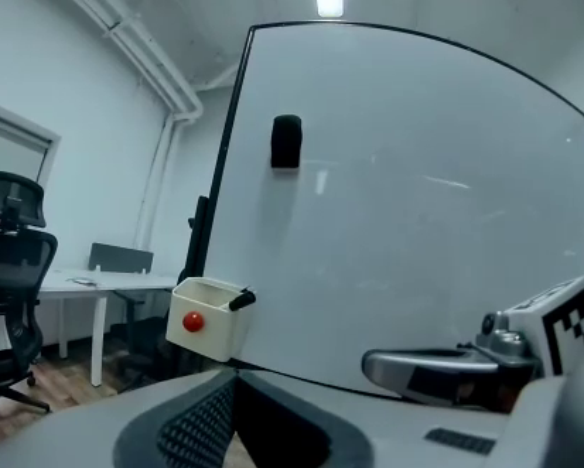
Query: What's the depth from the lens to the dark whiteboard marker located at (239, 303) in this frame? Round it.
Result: 11 inches
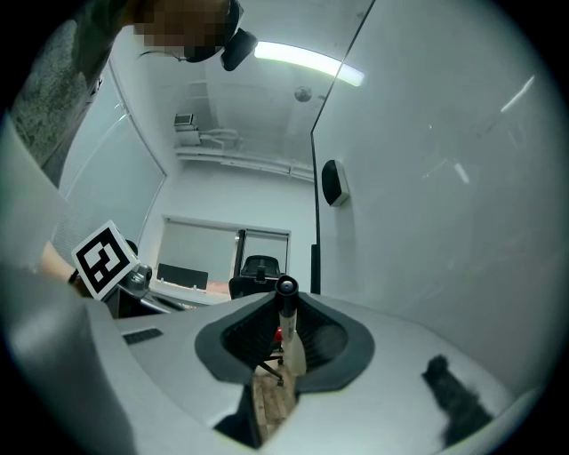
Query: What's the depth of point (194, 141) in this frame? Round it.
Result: 73 inches
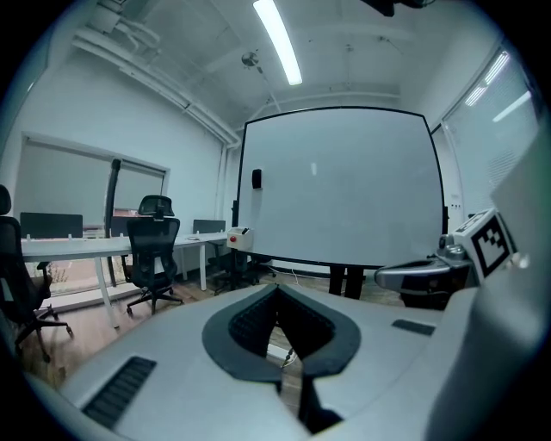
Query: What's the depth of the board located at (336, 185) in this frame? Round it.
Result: 23 inches
